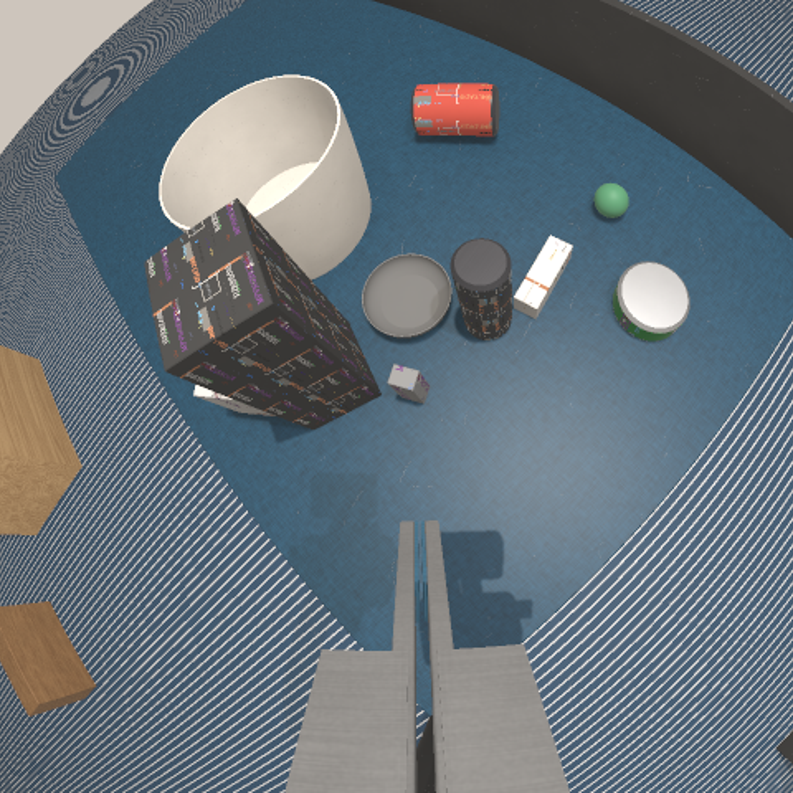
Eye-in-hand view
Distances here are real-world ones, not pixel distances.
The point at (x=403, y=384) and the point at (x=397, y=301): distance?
~13 centimeters.
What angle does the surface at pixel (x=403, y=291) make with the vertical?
~90 deg.
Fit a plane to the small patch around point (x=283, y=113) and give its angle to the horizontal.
~86 deg.
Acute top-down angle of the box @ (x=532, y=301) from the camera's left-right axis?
~57 deg.
